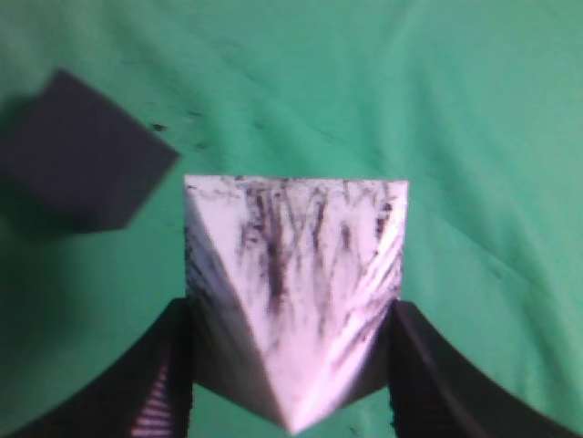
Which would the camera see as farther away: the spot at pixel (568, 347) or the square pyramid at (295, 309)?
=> spot at pixel (568, 347)
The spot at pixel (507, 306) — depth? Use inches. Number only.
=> 11.9
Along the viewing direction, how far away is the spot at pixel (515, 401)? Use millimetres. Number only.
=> 75
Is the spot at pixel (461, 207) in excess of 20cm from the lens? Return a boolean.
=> true
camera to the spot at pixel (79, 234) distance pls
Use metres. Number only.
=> 0.259
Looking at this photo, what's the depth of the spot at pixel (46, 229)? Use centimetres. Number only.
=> 25.9
